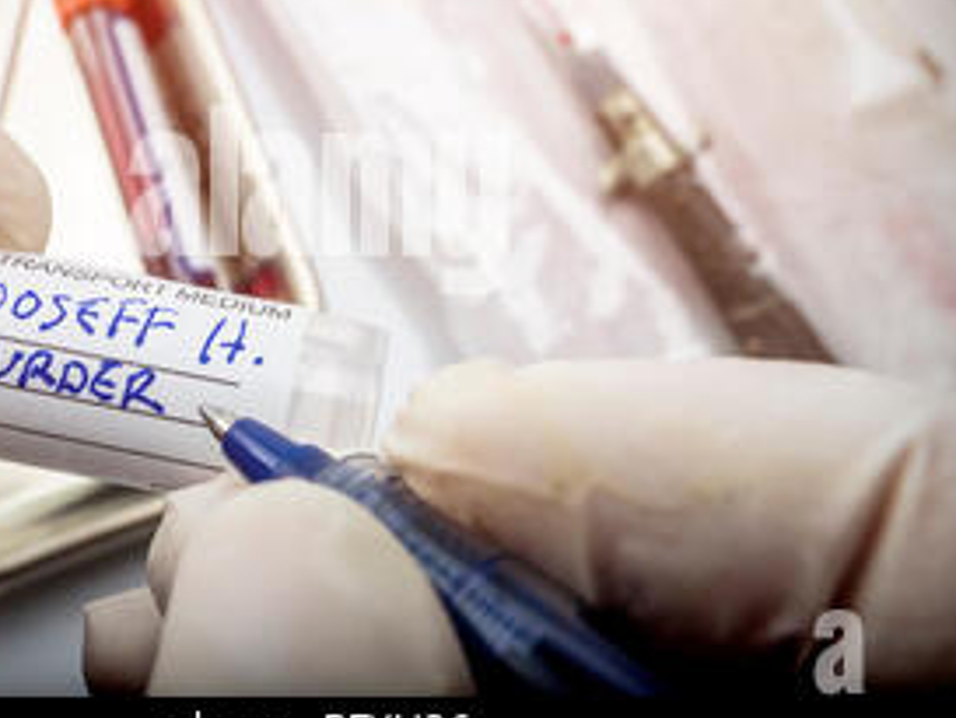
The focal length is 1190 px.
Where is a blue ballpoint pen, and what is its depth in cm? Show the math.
Position in the image: (456, 572)
Edges: (204, 408), (649, 695)
Apparent size = √((649 − 204)² + (695 − 408)²) = 530 px
Actual size ≈ 5.1 cm
Distance from the camera = focal length × actual size / apparent size = 1190 × 5.1 / 530 = 11.5 cm
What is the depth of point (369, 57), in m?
0.183
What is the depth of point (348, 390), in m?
0.126
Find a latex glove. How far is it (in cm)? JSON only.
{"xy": [642, 537], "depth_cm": 12.4}
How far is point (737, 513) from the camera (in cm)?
12.2
